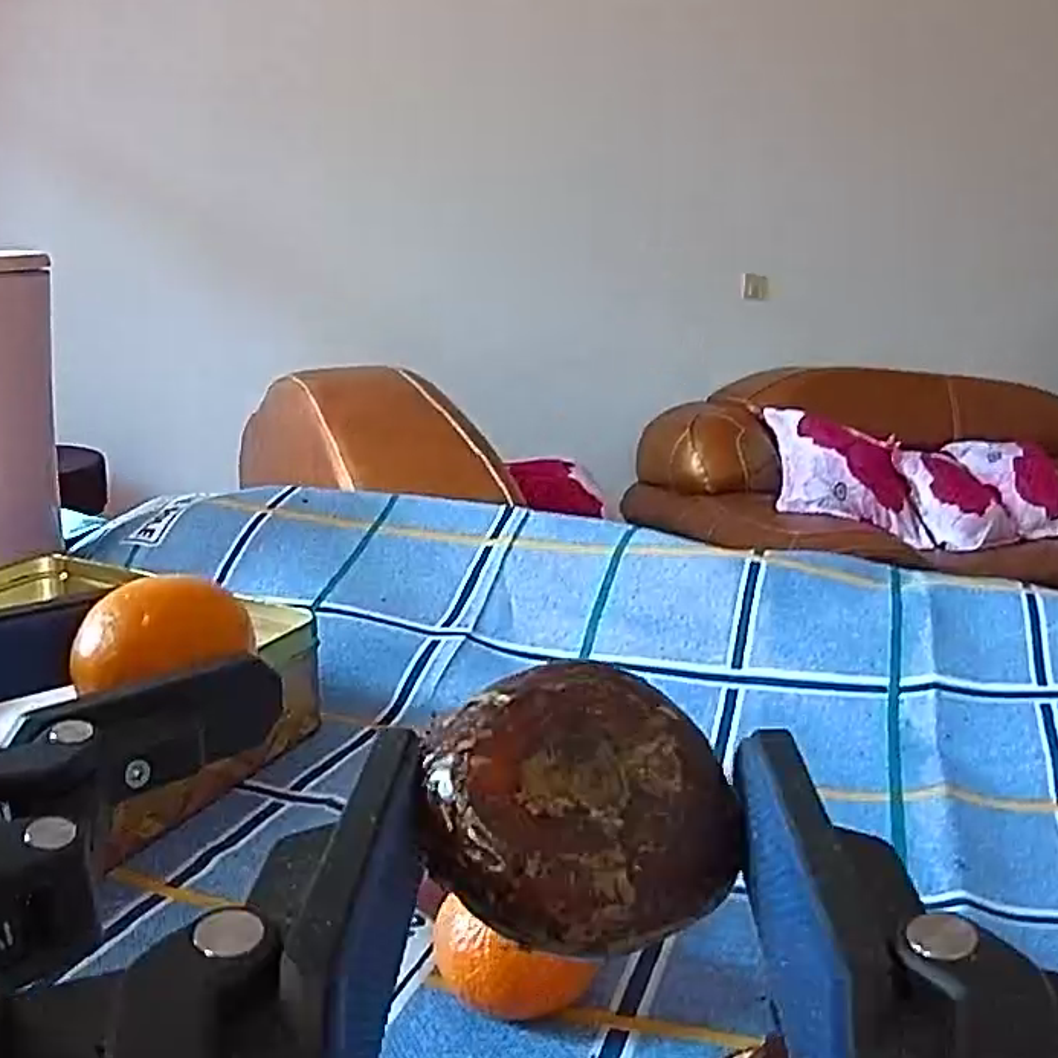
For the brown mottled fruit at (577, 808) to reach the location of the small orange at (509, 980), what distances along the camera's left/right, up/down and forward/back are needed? left 1.7cm, then down 8.6cm, then forward 11.5cm
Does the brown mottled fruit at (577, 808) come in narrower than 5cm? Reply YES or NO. YES
